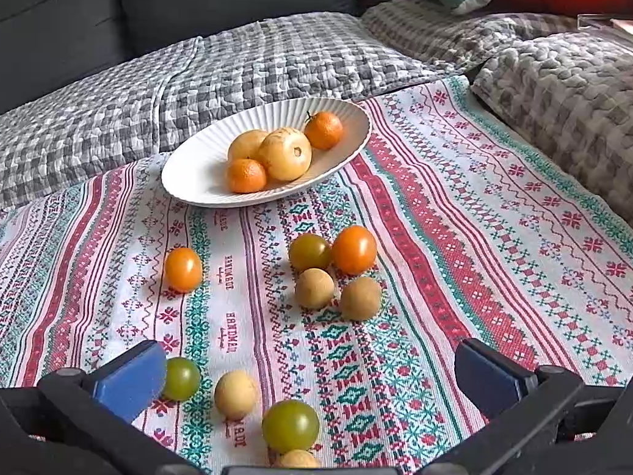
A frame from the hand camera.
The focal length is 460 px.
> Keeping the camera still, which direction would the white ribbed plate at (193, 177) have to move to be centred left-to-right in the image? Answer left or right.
right
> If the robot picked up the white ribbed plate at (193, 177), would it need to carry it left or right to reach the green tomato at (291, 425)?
right
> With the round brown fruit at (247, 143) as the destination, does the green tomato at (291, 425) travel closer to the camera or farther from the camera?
farther
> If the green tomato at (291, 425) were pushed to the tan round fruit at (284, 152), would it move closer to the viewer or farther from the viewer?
farther
